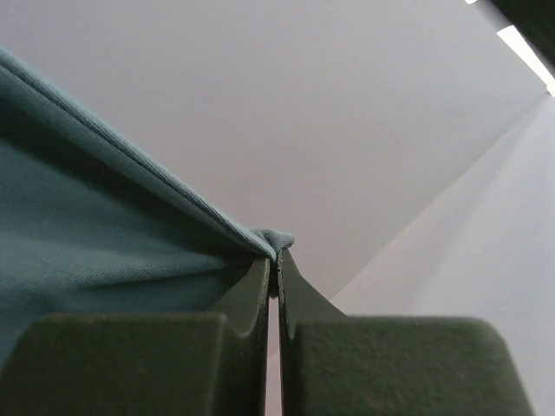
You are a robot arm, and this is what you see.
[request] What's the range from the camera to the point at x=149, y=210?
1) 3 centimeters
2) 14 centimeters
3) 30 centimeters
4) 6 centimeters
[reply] 2
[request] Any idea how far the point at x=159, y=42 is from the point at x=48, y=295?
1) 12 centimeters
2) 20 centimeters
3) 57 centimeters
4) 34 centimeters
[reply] 3
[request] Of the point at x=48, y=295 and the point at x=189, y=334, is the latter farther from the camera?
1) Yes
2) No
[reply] 2
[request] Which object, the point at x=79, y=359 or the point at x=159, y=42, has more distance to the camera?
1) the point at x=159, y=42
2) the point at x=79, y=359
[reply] 1
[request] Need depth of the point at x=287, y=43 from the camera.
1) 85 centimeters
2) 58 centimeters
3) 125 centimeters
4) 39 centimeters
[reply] 2
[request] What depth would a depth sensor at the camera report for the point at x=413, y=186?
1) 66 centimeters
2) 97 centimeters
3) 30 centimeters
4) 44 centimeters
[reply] 1
